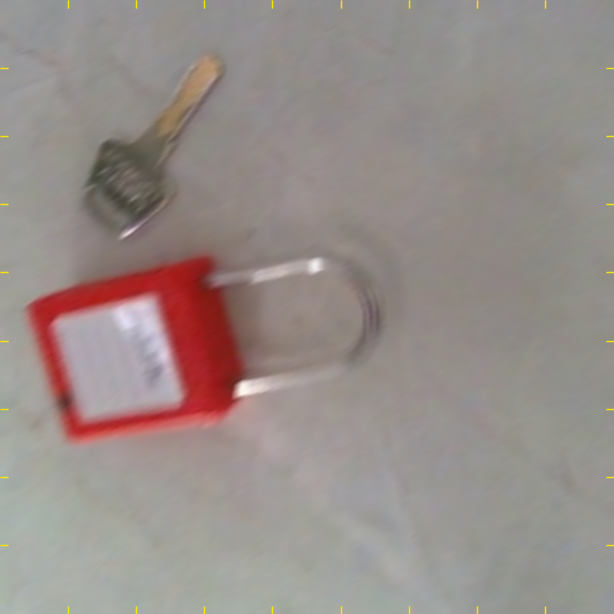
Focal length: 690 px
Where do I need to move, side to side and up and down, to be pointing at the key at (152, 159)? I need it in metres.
left by 0.037 meters, then up by 0.022 meters

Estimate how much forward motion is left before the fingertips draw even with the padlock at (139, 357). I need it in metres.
around 0.073 meters

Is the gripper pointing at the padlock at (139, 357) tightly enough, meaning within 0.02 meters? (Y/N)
N

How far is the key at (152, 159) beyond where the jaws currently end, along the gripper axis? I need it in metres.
around 0.104 meters

